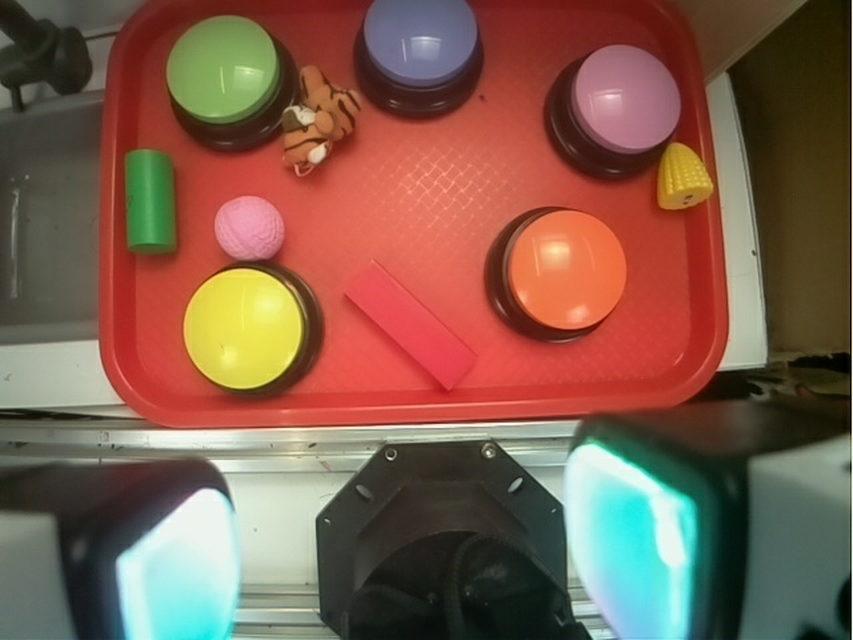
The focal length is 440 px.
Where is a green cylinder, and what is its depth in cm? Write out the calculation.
Pixel: (152, 200)
Endpoints: (150, 149), (150, 252)
Apparent size = 252 - 149 = 103 px
Real size: about 6.5 cm
Depth = focal length * real size / apparent size = 440 * 6.5 / 103 = 27.8 cm
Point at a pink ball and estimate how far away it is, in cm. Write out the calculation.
Pixel: (248, 227)
Endpoints: (215, 228), (284, 228)
Apparent size = 284 - 215 = 69 px
Real size: about 4.1 cm
Depth = focal length * real size / apparent size = 440 * 4.1 / 69 = 26.1 cm
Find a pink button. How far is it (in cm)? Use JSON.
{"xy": [625, 100], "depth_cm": 27.5}
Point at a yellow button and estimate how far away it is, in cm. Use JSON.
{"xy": [248, 330], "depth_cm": 25.5}
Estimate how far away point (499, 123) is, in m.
0.303
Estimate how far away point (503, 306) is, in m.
0.288
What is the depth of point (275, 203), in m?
0.298
